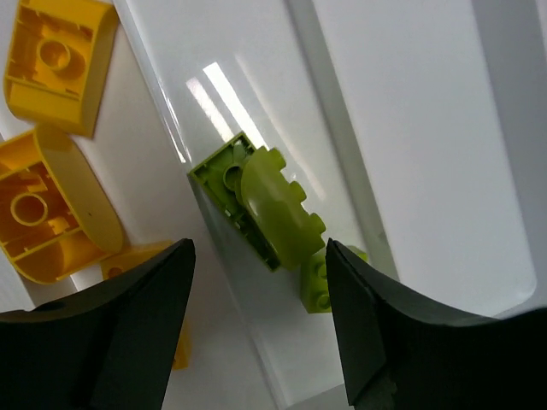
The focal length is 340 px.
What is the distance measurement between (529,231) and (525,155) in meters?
0.05

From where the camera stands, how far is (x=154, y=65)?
6.54 inches

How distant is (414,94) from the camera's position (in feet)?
0.61

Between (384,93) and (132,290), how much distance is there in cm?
16.3

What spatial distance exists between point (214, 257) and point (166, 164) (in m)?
0.06

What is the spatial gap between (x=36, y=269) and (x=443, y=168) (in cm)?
21.2

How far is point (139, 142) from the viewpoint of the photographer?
0.17 m

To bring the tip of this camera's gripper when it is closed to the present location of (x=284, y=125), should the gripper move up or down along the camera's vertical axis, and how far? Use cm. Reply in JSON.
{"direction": "up", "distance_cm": 6.2}

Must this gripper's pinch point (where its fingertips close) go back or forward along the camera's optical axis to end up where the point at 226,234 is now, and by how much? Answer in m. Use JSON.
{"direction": "forward", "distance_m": 0.033}

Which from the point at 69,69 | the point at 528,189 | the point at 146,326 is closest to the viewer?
the point at 146,326

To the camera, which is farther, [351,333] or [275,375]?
[275,375]

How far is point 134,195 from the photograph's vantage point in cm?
17.3

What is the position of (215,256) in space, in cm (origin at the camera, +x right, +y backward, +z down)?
(-3.2, -18.3, 2.5)

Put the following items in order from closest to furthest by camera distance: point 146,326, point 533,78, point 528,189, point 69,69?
1. point 146,326
2. point 69,69
3. point 533,78
4. point 528,189

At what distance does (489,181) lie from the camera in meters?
0.20

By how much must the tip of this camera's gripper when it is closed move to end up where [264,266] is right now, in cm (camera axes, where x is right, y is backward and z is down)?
(0.1, -3.8, 1.5)

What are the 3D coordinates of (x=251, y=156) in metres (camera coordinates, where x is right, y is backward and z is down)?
(-0.008, -0.127, -0.020)

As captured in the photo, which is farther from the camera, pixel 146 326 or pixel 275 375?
pixel 275 375

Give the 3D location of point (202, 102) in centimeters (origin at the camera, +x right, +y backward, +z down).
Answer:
(-3.7, -17.2, -5.5)

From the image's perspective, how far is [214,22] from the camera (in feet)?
0.55

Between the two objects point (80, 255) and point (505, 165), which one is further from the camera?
point (505, 165)

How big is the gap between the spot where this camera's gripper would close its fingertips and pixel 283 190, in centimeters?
3.2

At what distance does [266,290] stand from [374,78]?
5.22 inches

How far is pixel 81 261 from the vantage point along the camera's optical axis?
5.98 inches

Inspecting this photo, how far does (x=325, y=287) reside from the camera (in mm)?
174

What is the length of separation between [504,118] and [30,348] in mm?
237

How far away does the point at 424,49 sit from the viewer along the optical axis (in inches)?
7.28
